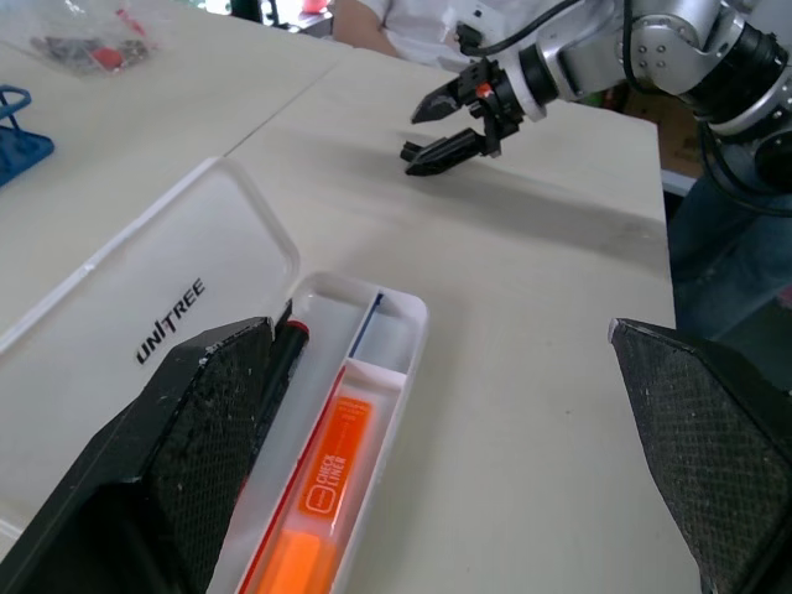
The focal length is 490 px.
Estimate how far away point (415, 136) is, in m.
0.497
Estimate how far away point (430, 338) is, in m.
0.313
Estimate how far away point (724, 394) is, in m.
0.066
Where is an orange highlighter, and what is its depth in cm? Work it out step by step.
Pixel: (312, 537)
Edge pixels: (297, 490), (356, 511)
Size in the image = √((356 − 297)² + (511 − 490)²) = 63 px
Physical size ≈ 2.9 cm
Depth = focal length × physical size ÷ size in the image = 490 × 2.9 ÷ 63 = 22.6 cm
